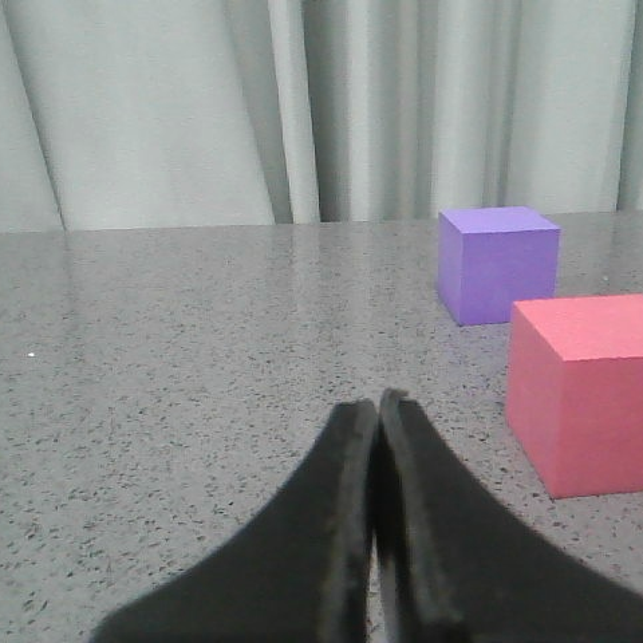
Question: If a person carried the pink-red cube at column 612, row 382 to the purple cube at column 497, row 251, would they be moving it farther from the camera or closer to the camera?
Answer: Farther

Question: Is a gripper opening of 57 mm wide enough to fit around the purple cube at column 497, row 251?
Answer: No

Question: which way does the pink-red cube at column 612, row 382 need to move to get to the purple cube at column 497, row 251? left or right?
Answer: Left

